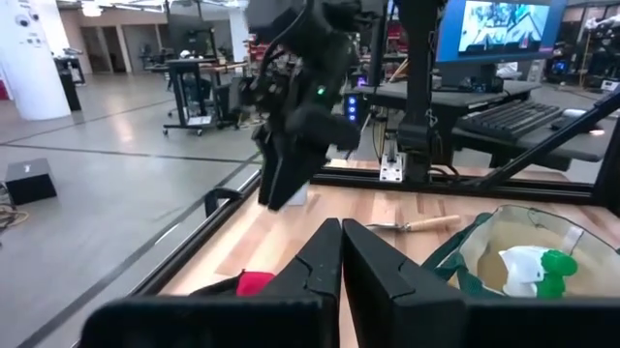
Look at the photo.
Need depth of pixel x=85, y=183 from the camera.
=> ~291.6 cm
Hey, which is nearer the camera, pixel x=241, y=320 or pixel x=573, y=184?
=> Pixel x=241, y=320
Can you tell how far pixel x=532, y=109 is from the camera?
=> ~101.1 cm
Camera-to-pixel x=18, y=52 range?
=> ~432.8 cm
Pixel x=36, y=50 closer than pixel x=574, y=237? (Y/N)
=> N
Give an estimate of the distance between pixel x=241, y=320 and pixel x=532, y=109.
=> ~123.7 cm
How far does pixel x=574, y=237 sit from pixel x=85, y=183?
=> ~354.0 cm
